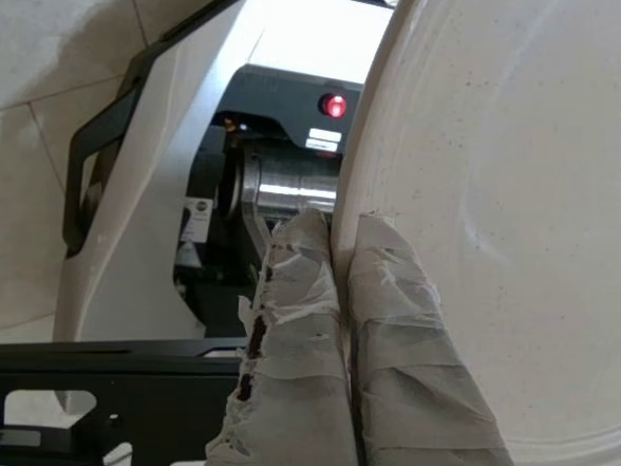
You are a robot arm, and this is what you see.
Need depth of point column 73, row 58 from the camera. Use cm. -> around 94.4 cm
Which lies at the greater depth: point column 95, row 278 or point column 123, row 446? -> point column 95, row 278
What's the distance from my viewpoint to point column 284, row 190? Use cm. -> around 88.2 cm
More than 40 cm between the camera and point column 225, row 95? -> yes
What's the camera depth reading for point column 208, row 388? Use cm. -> around 27.2 cm
